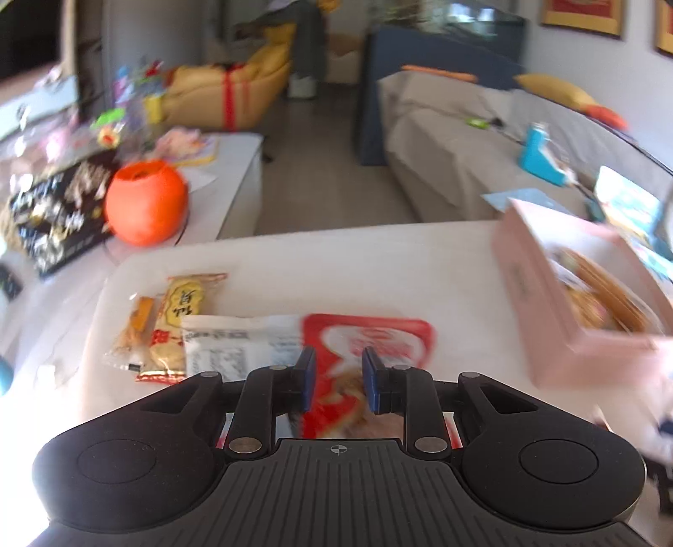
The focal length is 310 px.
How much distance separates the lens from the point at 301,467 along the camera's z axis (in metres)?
0.05

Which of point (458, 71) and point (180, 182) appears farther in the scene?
point (458, 71)

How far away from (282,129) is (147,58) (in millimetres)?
2032

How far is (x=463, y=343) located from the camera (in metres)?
0.24

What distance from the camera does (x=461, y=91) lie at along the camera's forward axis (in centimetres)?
137.9

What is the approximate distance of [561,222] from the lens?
1.020 ft

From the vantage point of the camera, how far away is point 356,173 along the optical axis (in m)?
1.78

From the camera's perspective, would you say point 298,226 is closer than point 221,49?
Yes

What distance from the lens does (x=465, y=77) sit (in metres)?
1.42

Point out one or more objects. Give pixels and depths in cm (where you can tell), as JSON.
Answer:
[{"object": "white-and-blue packet", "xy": [236, 344]}, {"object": "orange pumpkin pot", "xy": [145, 206], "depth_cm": 41.3}, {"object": "black snack bag", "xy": [55, 214]}, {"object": "red snack packet", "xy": [378, 341]}]

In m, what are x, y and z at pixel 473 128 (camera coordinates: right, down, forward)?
(0.622, -0.687, 1.234)

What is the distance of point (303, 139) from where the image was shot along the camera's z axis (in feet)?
7.30

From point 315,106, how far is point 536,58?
2.50 meters

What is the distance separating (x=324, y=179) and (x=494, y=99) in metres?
1.08

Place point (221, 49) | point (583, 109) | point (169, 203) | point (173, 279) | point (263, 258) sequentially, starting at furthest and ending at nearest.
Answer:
point (221, 49) → point (583, 109) → point (169, 203) → point (263, 258) → point (173, 279)

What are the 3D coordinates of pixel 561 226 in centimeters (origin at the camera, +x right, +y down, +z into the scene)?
(27.6, -6.3, 31.3)

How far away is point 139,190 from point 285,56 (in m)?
1.48

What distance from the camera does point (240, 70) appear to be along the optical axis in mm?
1339
